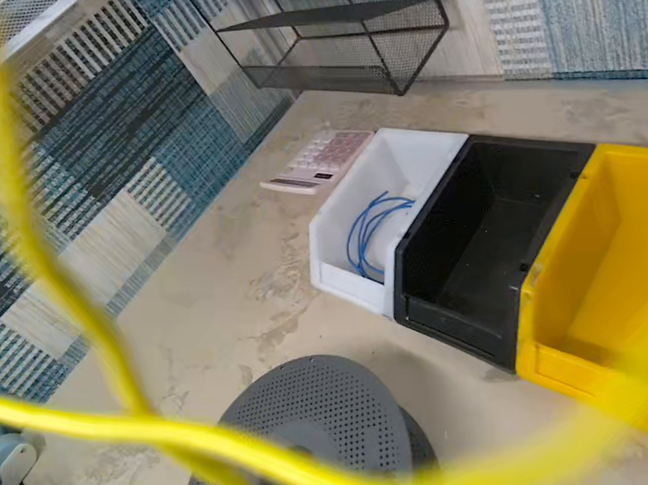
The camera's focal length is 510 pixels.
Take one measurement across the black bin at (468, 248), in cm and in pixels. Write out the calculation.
Real size ≈ 18.7 cm
Edges: (443, 341), (516, 139)
Size in the image = √((516 − 443)² + (341 − 139)²) = 215 px
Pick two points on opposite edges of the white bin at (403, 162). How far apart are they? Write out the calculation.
Real size ≈ 18.7 cm
Edges: (340, 297), (409, 130)
Size in the image = √((409 − 340)² + (297 − 130)²) = 181 px
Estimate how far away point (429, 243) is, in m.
0.477
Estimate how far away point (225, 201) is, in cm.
84.6
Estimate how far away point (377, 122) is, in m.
0.756
